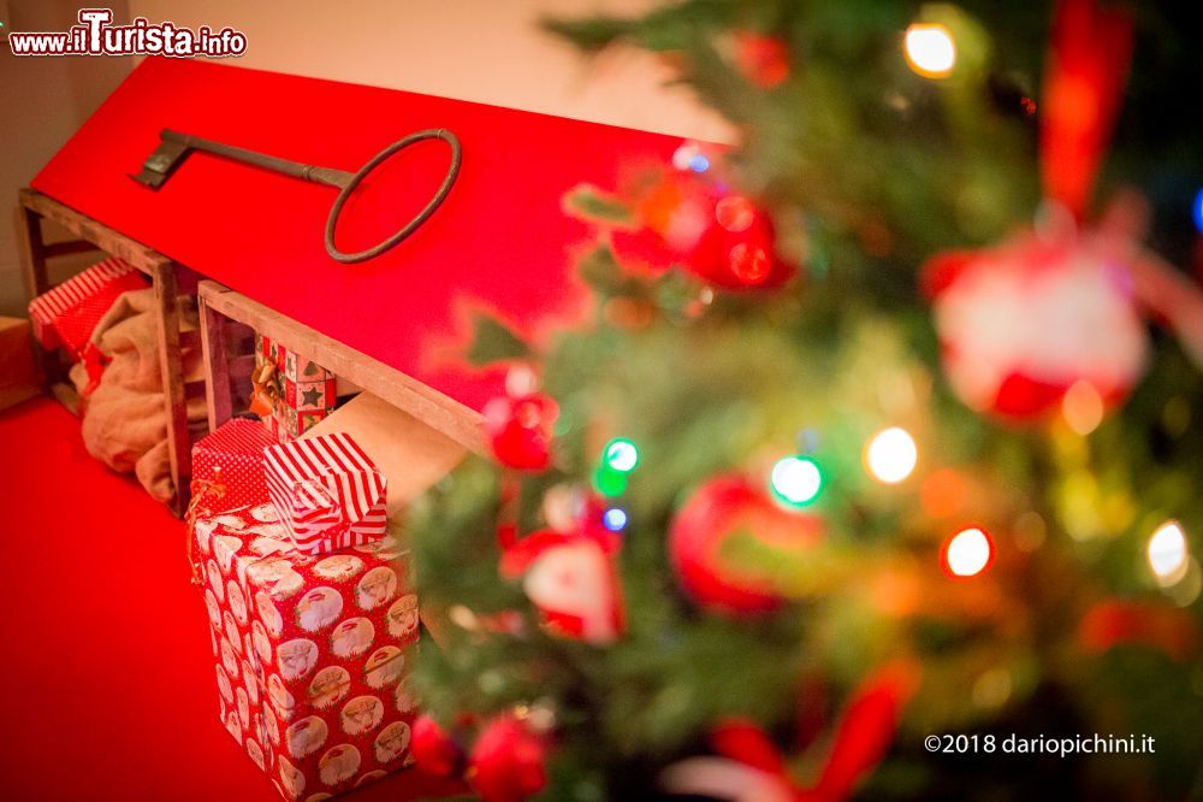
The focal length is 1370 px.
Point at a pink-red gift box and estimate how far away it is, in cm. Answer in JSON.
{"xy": [232, 464], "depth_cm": 150.7}
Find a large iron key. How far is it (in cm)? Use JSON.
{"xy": [310, 174], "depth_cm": 159.5}
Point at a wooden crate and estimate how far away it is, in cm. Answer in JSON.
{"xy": [165, 314], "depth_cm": 169.2}
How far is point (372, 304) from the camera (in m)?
1.39
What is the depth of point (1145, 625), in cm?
68.9
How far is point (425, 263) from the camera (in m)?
1.39
